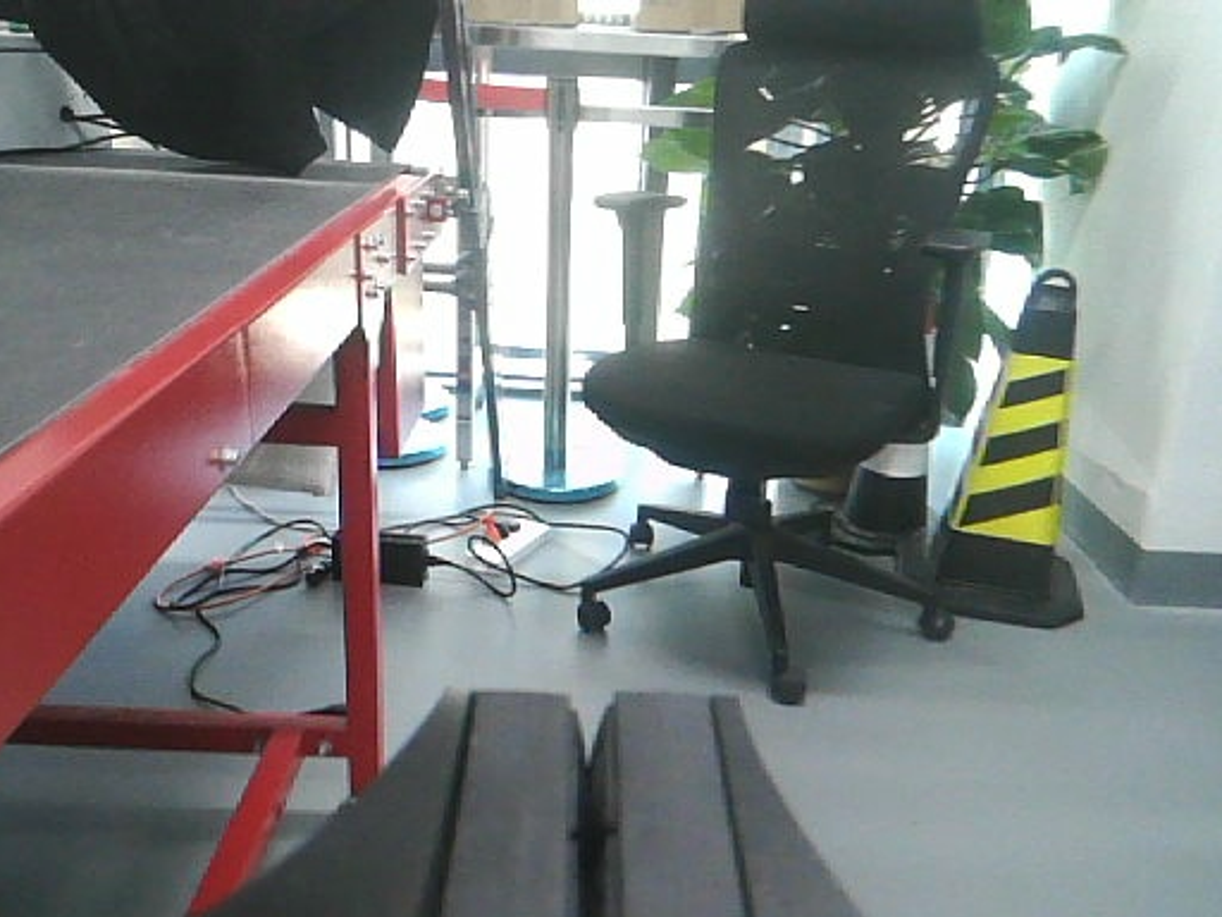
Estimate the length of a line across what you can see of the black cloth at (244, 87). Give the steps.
True size ≈ 42.5 cm
Endpoints: (82, 87), (416, 87)
Size in the image = 416 − 82 = 334 px
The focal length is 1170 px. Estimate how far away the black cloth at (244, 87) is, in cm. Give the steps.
Depth = focal length × true size ÷ size in the image = 1170 × 42.5 ÷ 334 = 148.9 cm
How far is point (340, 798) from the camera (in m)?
1.582
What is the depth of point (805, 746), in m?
1.731
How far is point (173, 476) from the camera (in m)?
0.720
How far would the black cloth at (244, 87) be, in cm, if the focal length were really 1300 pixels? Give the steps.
Depth = focal length × true size ÷ size in the image = 1300 × 42.5 ÷ 334 = 165.4 cm
